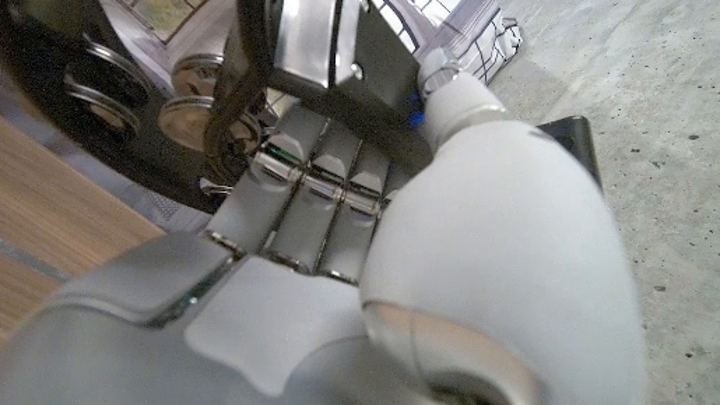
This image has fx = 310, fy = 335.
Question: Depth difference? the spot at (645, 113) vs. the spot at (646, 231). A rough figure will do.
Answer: 10 cm

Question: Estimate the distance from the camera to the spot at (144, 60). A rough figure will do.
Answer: 47 cm

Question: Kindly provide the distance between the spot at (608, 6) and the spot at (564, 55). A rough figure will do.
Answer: 14 cm

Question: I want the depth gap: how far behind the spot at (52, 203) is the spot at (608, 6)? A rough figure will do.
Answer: 31 cm

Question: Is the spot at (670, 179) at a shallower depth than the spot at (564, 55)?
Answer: Yep

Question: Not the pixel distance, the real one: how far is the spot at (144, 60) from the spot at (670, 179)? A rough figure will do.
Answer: 73 cm

